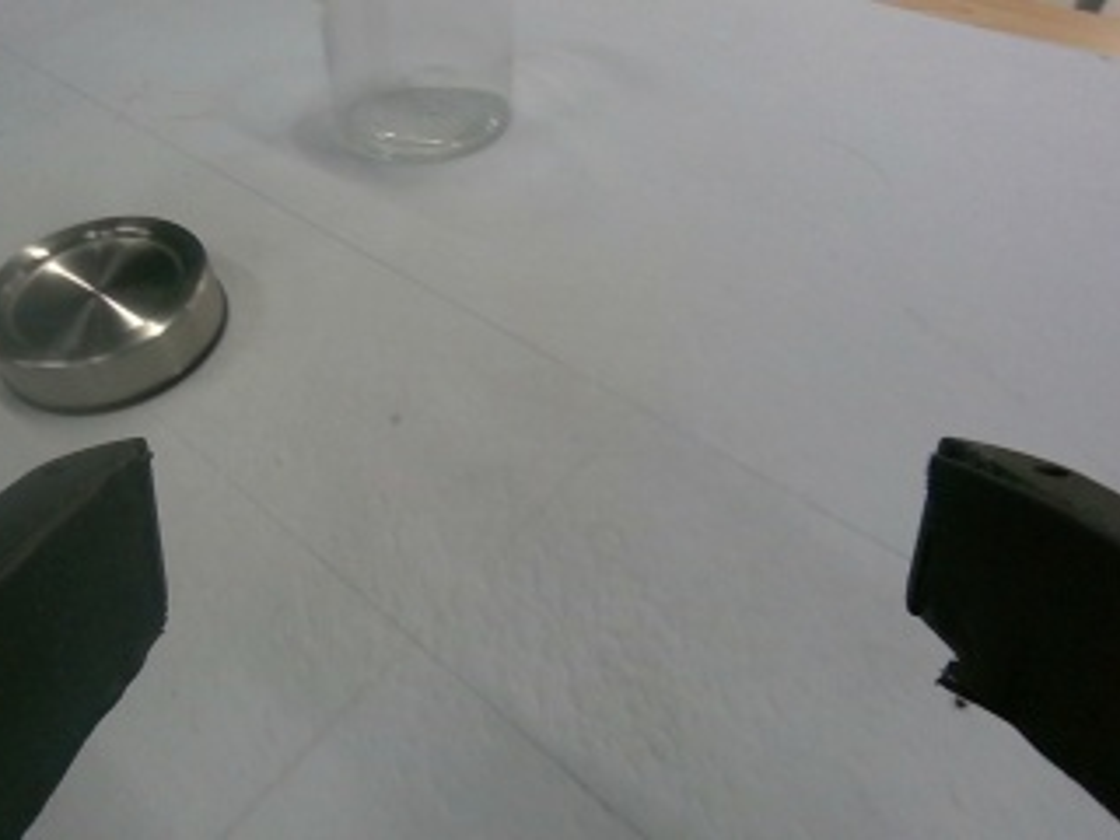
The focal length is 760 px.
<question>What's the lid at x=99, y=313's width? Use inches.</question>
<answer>About 2.6 in</answer>
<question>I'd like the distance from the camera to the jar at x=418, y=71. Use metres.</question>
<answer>About 0.285 m</answer>
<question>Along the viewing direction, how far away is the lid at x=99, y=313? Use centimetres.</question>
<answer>About 22.9 cm</answer>
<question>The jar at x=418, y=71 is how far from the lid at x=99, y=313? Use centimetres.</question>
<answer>About 14.6 cm</answer>
